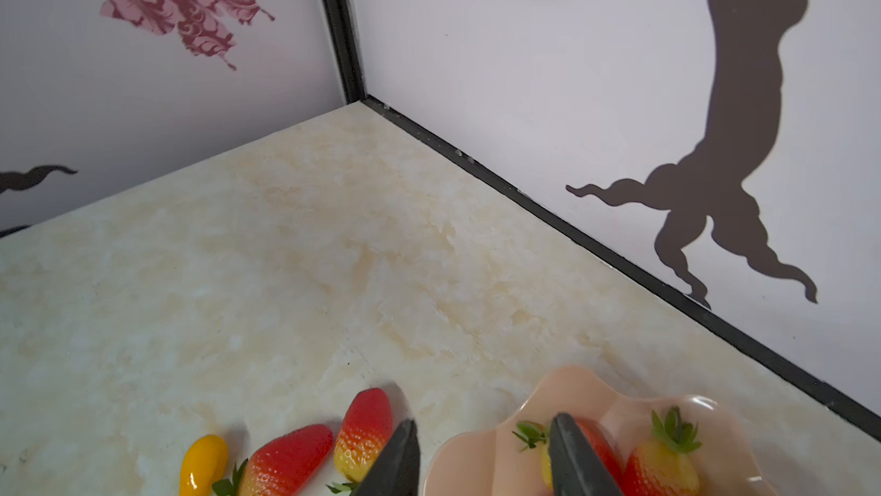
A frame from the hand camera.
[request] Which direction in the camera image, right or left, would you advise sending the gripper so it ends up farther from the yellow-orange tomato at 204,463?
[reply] right
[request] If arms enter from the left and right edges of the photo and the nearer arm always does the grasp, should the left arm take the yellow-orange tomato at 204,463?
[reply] yes
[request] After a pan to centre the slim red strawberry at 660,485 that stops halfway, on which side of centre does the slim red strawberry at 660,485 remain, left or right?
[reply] right
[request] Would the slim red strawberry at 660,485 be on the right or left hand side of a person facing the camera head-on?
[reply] left
